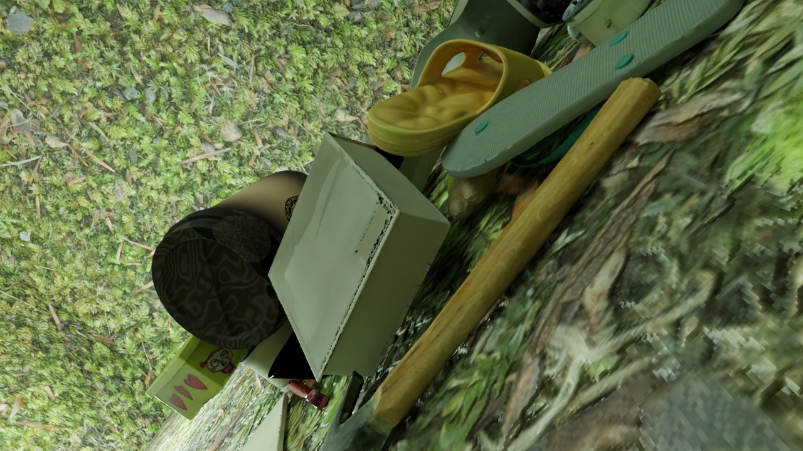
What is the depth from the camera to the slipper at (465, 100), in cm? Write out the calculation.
Edges: (376, 146), (515, 51)
Physical span parallel to the image plane ≈ 17.9 cm
Span in pixels = √((515 - 376)² + (146 - 51)²) = 168 px
Focal length ≈ 580 px
Distance = focal length × physical span / span in pixels = 580 × 17.9 / 168 = 61.8 cm
